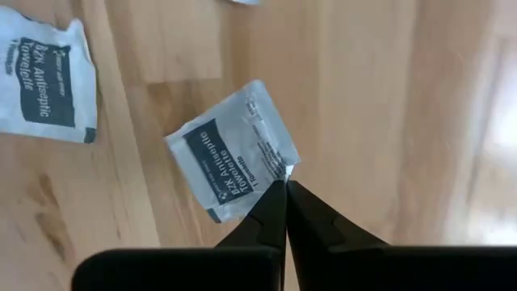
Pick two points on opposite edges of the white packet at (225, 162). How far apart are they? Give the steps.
Physical span ≈ 5.3 cm
Opposite edges: (189, 186), (284, 125)
Apparent span = √((284 - 189)² + (186 - 125)²) = 113 px
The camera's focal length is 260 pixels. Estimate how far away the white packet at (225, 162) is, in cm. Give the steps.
Depth = focal length × physical span / apparent span = 260 × 5.3 / 113 = 12.2 cm
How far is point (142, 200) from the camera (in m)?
0.13
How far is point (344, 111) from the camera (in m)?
0.13
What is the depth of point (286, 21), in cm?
11.3
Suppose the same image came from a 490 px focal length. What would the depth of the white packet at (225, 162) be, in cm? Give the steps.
Depth = focal length × physical span / apparent span = 490 × 5.3 / 113 = 23.0 cm
